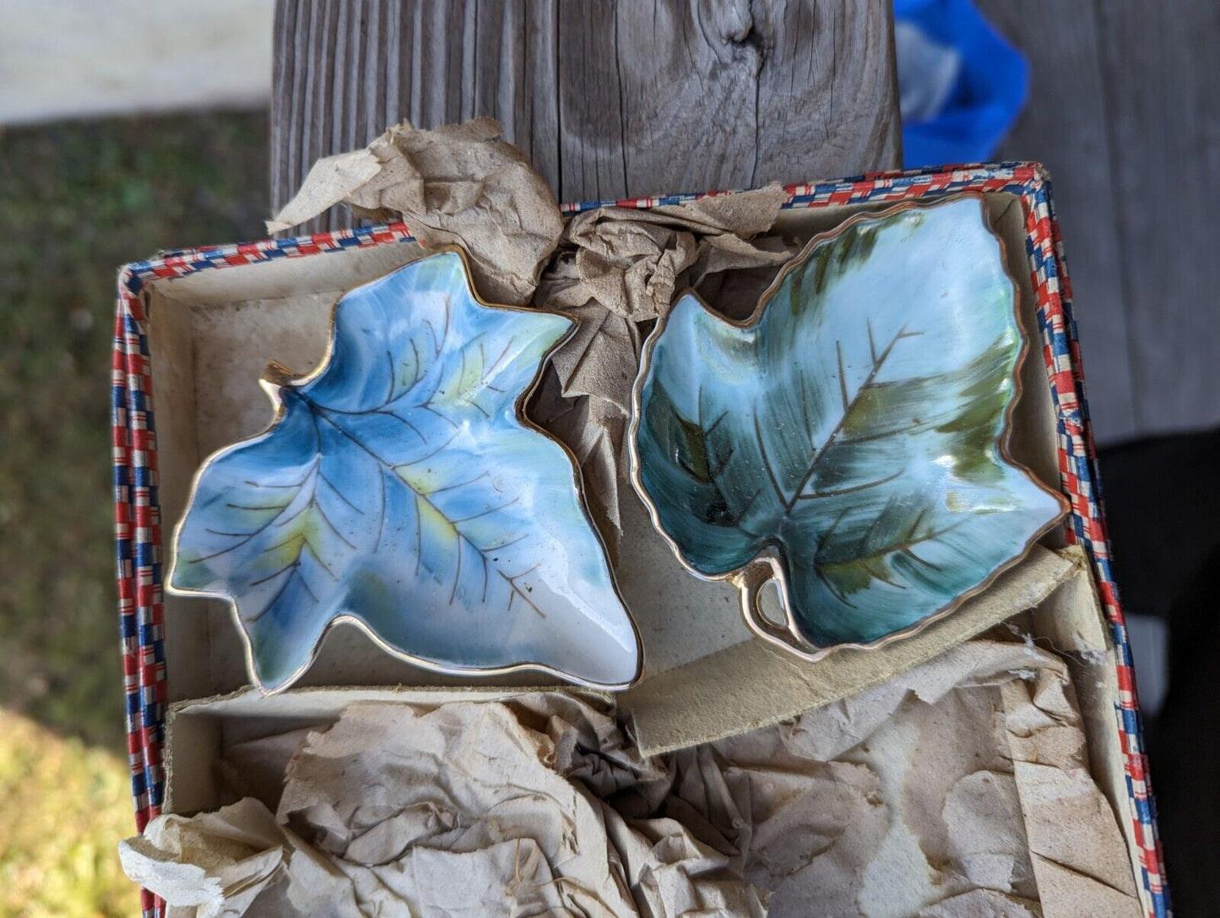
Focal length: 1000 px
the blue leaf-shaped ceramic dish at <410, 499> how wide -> 3.2 in or so.
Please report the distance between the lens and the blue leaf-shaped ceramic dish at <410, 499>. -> It's 7.3 in away.
